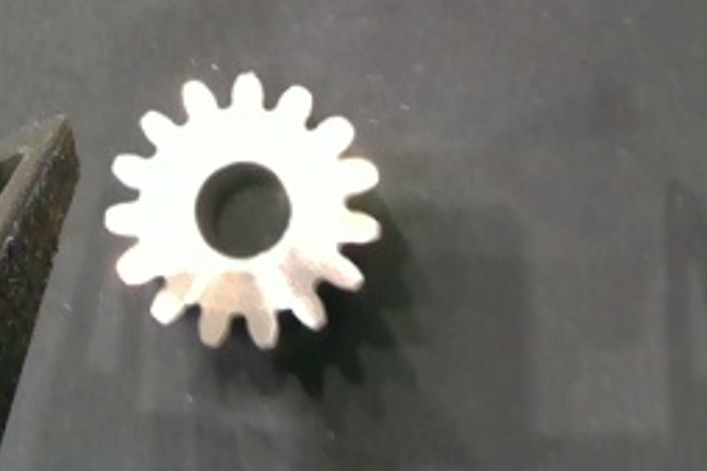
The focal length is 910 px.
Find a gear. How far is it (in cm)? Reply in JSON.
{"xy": [251, 288], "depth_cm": 13.7}
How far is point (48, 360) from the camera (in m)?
0.160
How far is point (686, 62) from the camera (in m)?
0.168
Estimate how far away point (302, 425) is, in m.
0.160
